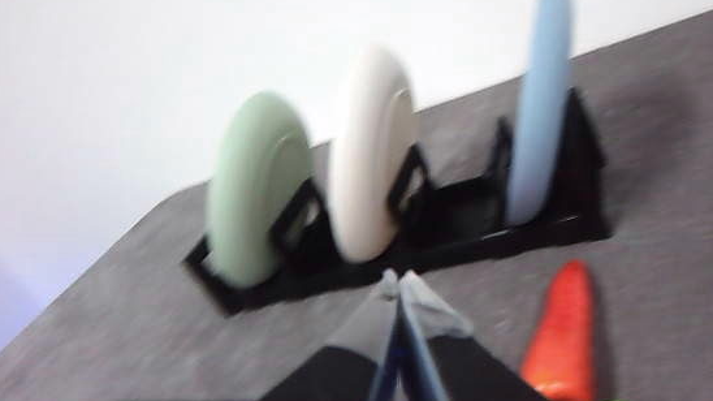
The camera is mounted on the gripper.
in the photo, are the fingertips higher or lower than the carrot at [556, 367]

higher

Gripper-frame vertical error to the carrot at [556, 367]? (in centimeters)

14.1 cm down

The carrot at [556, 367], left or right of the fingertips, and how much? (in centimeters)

8.6 cm right

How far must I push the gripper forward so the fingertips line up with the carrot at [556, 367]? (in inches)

5.8 in

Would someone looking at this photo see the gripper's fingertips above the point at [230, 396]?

yes

